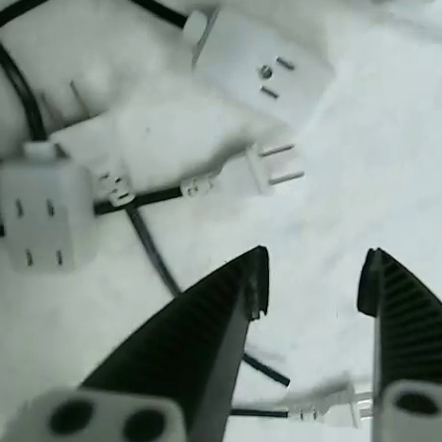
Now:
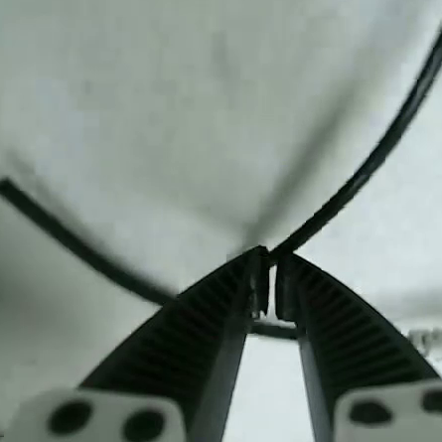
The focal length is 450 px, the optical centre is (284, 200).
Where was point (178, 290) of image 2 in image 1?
hidden
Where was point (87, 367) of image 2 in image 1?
hidden
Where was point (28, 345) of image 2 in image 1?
hidden
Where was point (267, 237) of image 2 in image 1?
hidden
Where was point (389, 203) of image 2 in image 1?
hidden
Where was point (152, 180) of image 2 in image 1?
[89, 334]
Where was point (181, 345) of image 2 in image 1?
on the gripper
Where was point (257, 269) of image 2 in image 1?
on the gripper
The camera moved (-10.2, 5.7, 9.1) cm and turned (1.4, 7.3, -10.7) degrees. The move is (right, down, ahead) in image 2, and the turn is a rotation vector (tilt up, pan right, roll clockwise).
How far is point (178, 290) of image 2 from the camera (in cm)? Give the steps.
Same point in image 1: hidden, so can't triangulate
Estimated depth ≈ 13.4 cm
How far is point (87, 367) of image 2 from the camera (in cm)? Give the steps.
Same point in image 1: hidden, so can't triangulate
Estimated depth ≈ 14.1 cm
